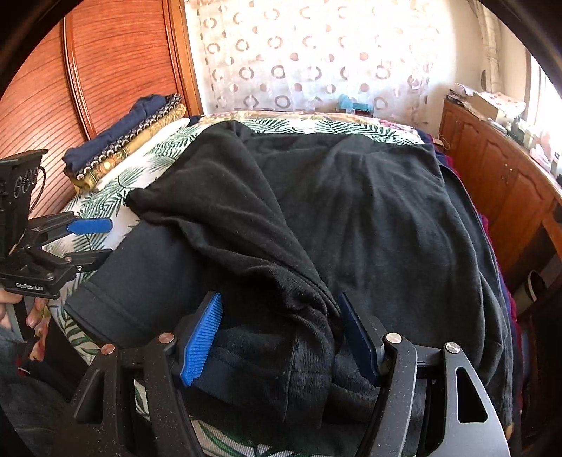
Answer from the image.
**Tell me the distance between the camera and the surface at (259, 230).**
152 mm

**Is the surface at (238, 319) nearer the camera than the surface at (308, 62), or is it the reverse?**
The surface at (238, 319)

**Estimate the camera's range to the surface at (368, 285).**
144 mm

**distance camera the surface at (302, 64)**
1423 mm

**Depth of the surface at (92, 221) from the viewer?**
204 mm

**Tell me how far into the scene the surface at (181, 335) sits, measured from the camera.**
76 mm

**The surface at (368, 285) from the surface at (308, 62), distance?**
1990 mm

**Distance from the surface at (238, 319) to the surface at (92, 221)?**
238 mm

